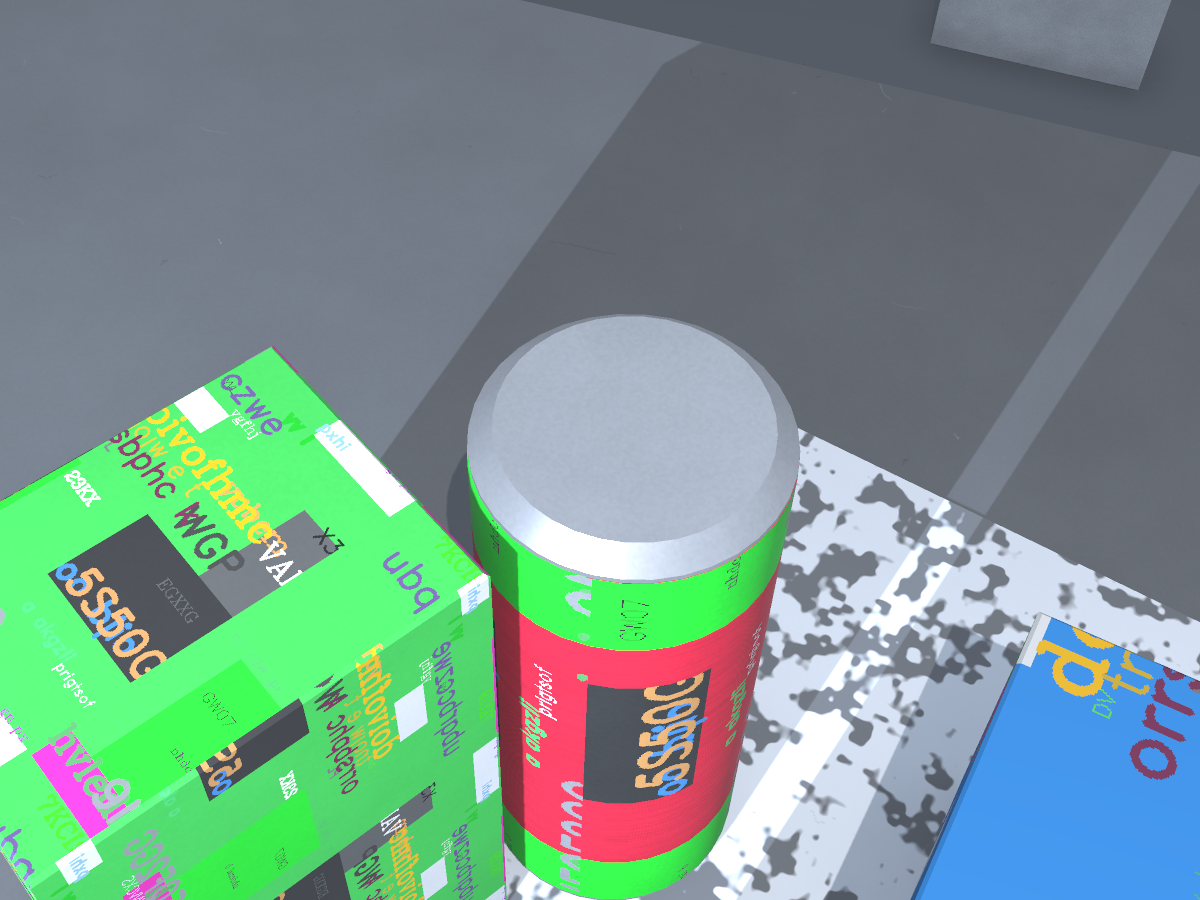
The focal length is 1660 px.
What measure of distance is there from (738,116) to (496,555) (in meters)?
0.27

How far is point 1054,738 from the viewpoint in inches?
11.67

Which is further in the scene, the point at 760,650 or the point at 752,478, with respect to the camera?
the point at 760,650

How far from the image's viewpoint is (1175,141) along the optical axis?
1.53 metres

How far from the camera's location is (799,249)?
0.47 meters

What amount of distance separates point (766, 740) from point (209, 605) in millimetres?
169

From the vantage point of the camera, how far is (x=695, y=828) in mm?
333

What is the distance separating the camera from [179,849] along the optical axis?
0.24 metres

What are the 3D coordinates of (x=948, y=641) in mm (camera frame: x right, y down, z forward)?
(83, 45, 394)

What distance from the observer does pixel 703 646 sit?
10.62 inches

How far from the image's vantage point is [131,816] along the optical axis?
224 millimetres

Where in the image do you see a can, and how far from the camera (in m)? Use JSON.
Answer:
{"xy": [626, 588], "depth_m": 0.250}

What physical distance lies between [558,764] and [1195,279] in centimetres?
26.2

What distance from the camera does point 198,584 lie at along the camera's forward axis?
24.6cm

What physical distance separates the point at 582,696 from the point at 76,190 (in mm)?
272

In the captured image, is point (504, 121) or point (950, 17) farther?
point (950, 17)

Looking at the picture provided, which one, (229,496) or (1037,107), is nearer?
(229,496)

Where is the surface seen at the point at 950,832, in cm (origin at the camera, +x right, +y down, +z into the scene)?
(6.0, 6.6, 28.5)
